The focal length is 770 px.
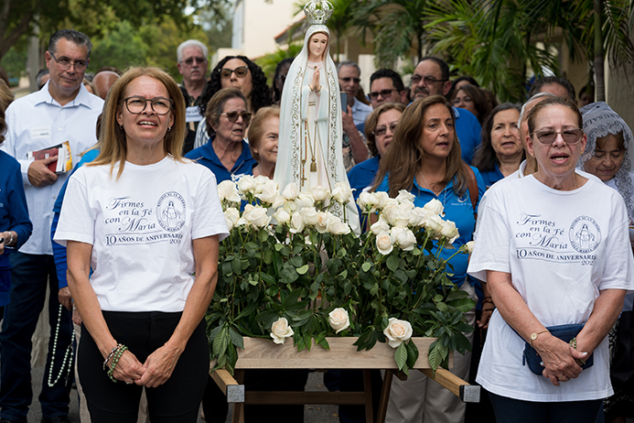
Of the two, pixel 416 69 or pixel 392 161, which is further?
pixel 416 69

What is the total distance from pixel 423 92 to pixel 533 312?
395 centimetres

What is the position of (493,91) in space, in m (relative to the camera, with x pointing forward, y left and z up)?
(8.61, -1.99, 1.36)

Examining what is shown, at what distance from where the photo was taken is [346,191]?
12.4 feet

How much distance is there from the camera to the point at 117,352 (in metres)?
2.88

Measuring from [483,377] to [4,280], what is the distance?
2657 millimetres

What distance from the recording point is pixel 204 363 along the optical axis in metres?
3.08

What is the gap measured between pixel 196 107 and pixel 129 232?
3971mm

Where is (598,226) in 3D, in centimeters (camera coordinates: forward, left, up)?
(313, -116, -6)

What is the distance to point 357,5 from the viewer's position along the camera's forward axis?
15703mm

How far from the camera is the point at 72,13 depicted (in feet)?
69.5

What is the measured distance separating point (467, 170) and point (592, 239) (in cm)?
141

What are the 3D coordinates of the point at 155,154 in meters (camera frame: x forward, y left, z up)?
(3.12, 0.65, 0.23)

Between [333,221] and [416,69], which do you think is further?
[416,69]

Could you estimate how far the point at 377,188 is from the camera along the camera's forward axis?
4.49 metres

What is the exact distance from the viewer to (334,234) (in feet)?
11.8

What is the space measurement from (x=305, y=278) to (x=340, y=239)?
0.28 metres

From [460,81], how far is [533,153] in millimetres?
4242

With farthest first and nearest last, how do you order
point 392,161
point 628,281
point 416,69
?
point 416,69 → point 392,161 → point 628,281

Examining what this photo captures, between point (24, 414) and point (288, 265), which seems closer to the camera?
point (288, 265)

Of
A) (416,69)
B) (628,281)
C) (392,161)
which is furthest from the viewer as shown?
(416,69)

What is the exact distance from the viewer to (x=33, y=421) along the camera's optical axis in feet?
17.7

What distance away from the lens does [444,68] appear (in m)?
6.90
